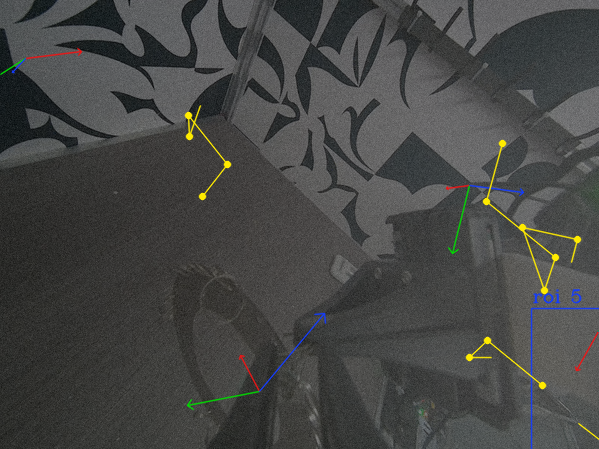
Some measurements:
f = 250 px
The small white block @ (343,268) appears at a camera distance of 61 cm.
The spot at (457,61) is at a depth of 48 cm.
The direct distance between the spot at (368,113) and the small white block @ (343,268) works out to 37 cm.
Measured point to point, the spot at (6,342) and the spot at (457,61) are 79 cm apart.
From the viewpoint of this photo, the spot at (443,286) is 12 cm away.
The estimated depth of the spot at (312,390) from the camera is 7 cm.
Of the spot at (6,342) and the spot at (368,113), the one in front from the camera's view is the spot at (6,342).
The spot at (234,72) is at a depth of 71 cm.
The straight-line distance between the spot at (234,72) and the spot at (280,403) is 81 cm.
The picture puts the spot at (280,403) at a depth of 7 cm.
